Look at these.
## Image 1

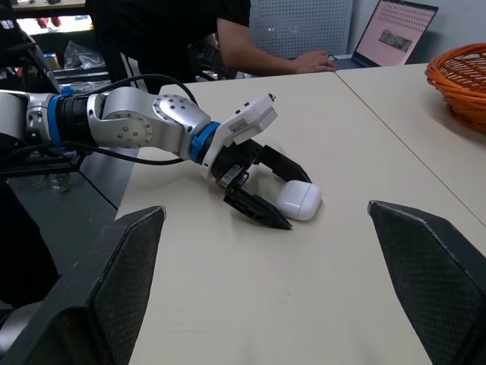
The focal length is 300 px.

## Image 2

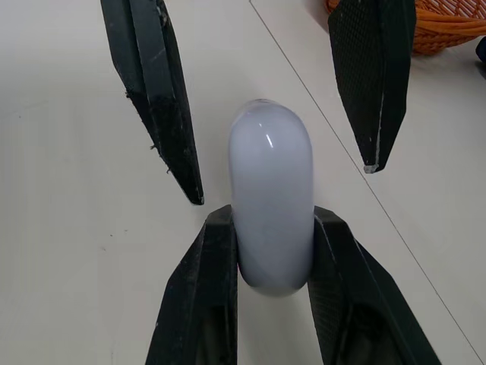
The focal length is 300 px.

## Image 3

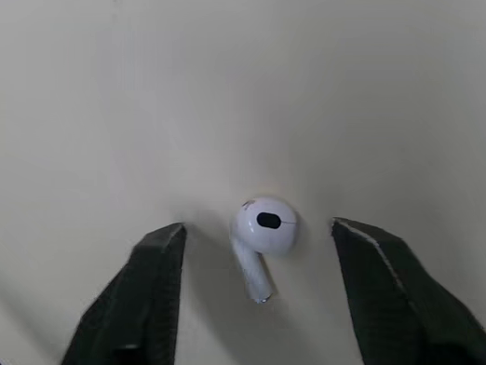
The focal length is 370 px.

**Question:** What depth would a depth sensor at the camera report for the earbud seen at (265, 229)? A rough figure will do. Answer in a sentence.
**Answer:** Its depth is about 96 mm.

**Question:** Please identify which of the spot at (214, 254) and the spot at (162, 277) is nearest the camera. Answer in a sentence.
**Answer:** The spot at (162, 277) is closer to the camera.

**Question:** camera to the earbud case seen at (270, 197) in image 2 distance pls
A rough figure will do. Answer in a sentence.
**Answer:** The camera is 71 mm from the earbud case seen at (270, 197) in image 2.

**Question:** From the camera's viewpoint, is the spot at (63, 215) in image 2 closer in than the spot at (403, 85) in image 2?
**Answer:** no

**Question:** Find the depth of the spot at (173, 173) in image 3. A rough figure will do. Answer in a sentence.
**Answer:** The spot at (173, 173) in image 3 sits about 104 mm away.

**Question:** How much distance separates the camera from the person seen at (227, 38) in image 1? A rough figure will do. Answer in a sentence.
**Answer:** It's roughly 861 mm from the lens.

